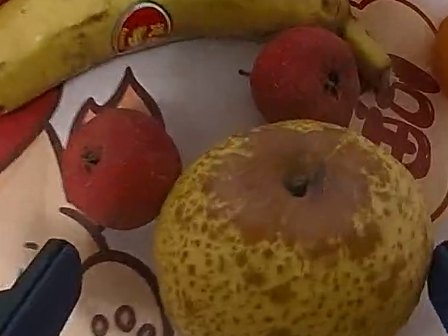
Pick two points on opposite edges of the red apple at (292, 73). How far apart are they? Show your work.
True size ≈ 3.3 cm
Opposite edges: (251, 71), (358, 78)
Size in pixels = √((358 - 251)² + (78 - 71)²) = 107 px
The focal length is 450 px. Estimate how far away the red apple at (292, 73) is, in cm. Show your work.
Depth = focal length · true size / size in pixels = 450 · 3.3 / 107 = 13.9 cm
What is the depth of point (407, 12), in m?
0.174
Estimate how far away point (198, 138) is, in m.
0.151
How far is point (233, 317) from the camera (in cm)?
8.8
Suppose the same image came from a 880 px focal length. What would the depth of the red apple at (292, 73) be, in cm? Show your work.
Depth = focal length · true size / size in pixels = 880 · 3.3 / 107 = 27.1 cm
